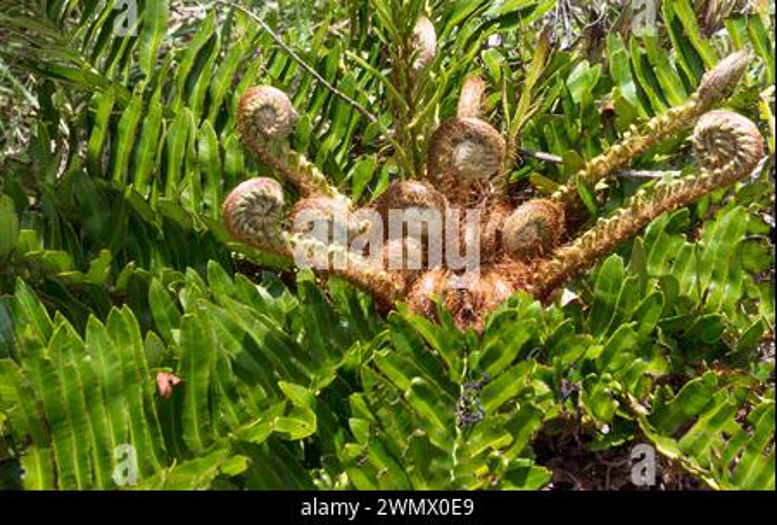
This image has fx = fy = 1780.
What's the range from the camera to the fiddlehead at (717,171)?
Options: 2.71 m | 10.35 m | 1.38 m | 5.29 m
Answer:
1.38 m
